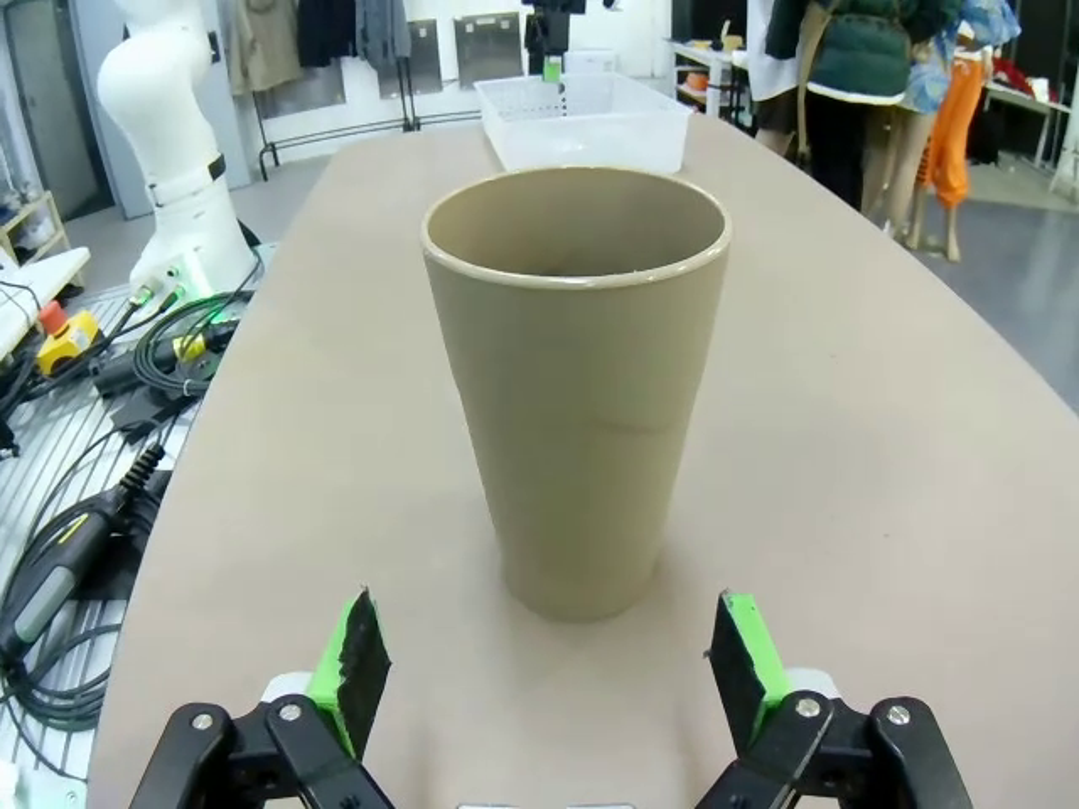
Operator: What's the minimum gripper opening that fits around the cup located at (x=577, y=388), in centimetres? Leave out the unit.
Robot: 7.1
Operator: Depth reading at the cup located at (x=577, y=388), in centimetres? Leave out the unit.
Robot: 15.1
